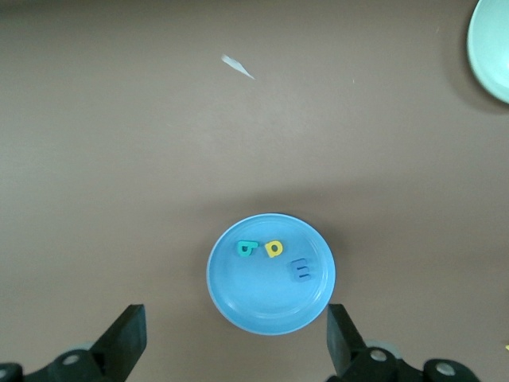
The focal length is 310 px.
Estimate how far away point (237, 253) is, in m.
0.49
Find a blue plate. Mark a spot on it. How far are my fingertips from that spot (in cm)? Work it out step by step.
Where the fingertips would meet: pixel (237, 311), depth ≈ 16.4 cm
Blue plate: pixel (271, 270), depth ≈ 49.4 cm
Ahead = object depth - fingertip depth = 49.4 - 16.4 = 33.0 cm
Right of the fingertips ≈ 3.4 cm
Down from the fingertips ≈ 6.0 cm
Straight-line distance = √(ahead² + right² + down²) = √(33.0² + 3.4² + 6.0²) = 33.7 cm
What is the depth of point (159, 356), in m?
0.53
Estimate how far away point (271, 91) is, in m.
0.46
